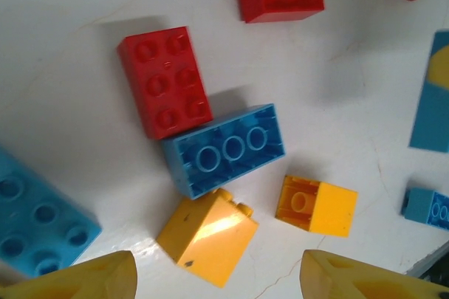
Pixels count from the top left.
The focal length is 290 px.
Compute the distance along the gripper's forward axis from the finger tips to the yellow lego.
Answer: I'd say 1.6 inches.
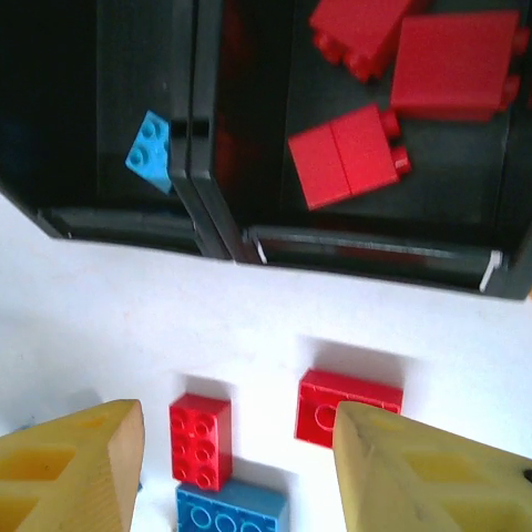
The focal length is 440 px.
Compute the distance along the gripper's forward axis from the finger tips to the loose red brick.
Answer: I'd say 4.3 inches.
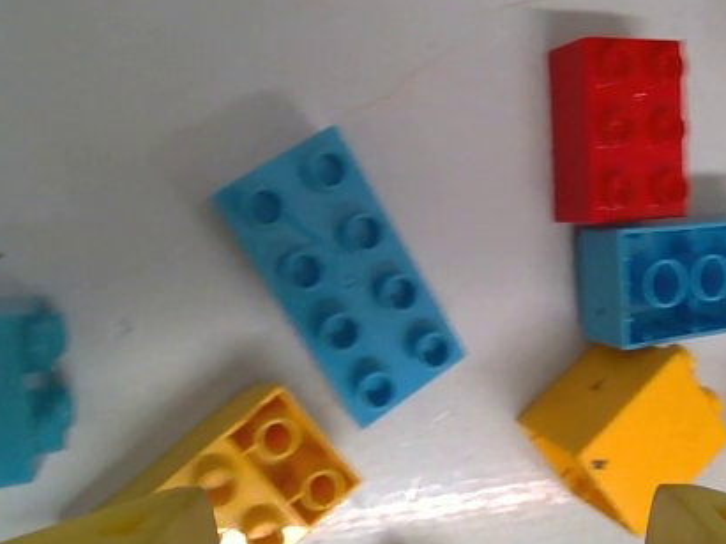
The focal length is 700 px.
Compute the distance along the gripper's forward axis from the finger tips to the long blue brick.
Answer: I'd say 2.8 inches.
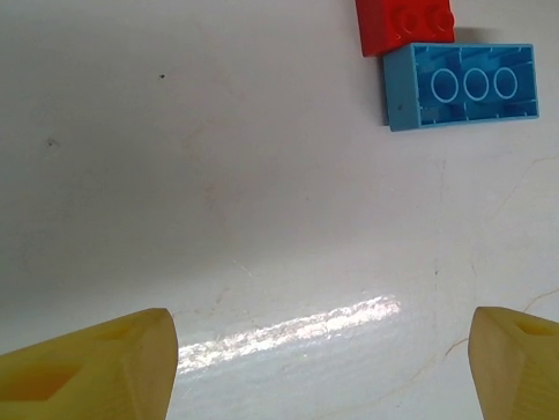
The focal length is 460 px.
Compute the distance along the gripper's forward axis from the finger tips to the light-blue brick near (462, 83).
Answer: I'd say 4.1 inches.
